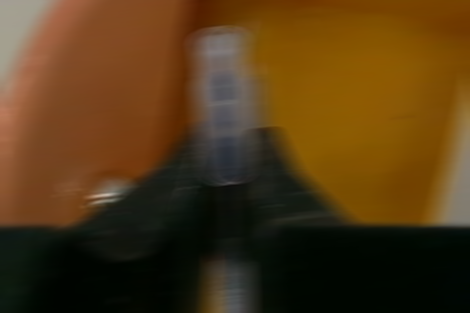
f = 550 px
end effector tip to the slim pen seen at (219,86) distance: 4 centimeters
